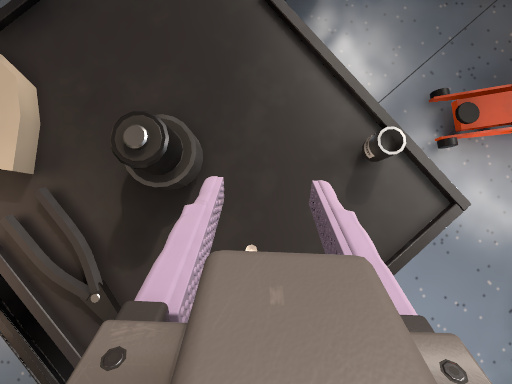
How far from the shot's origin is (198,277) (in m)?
0.10

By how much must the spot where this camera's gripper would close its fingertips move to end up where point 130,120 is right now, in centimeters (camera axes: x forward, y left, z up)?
(4.5, 10.8, 5.6)

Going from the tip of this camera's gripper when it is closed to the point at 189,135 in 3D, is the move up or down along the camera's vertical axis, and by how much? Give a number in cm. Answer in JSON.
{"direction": "up", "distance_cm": 5.4}

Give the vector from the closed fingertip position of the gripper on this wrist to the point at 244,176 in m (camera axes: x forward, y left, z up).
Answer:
(0.122, 0.019, 0.016)

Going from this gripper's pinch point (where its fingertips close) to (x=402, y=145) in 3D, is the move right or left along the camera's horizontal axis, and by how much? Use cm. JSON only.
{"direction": "right", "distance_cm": 13.3}

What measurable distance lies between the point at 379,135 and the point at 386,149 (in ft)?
0.07

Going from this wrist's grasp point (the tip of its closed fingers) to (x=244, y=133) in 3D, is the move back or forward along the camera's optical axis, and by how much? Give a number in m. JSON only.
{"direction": "forward", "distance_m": 0.125}

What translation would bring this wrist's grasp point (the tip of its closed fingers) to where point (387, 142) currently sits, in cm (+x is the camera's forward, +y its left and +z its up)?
(10.1, -12.6, 4.9)

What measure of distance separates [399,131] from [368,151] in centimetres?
3.4

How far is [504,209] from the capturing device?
127.1 cm

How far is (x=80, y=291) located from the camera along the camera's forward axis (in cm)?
26.9

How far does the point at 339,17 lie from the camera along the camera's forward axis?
1.34m

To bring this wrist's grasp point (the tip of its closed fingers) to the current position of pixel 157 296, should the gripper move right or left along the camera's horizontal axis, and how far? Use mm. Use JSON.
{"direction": "left", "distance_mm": 36}

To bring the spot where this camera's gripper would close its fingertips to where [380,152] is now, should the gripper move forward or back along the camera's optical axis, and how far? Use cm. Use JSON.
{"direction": "forward", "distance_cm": 9.1}

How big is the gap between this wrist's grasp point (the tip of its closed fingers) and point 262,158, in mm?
129

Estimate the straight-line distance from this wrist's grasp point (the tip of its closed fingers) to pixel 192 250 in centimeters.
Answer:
7.9

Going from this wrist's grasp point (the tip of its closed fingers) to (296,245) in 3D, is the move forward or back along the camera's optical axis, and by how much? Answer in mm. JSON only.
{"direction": "forward", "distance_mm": 117}

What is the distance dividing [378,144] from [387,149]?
0.069 ft

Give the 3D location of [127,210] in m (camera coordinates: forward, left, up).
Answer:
(0.288, 0.139, -0.020)

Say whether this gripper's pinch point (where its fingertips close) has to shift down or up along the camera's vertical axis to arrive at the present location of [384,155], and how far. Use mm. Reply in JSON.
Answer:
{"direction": "up", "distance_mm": 35}
